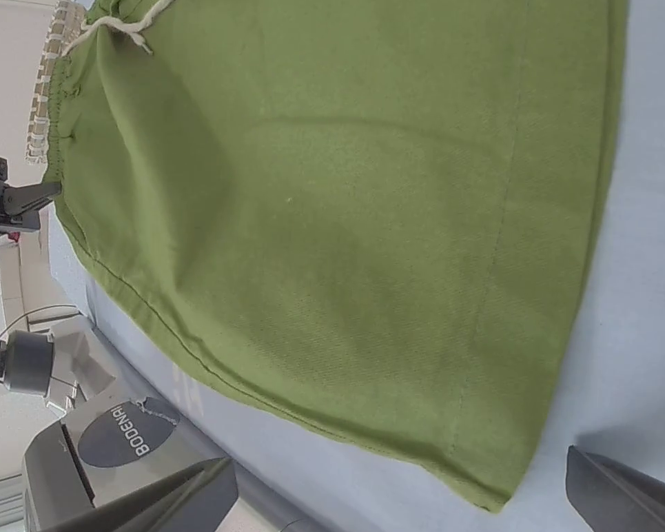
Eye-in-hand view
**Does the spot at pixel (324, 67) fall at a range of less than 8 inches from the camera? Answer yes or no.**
Yes.

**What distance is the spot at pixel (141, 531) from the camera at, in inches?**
Around 2.1 inches.

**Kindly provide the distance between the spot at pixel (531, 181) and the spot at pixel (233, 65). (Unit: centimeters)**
roughly 15.1 centimeters

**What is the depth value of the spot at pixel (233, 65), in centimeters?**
It's about 16.3 centimeters away.

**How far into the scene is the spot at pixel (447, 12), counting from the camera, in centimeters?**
8.8 centimeters or so.

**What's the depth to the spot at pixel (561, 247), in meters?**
Roughly 0.071 meters.

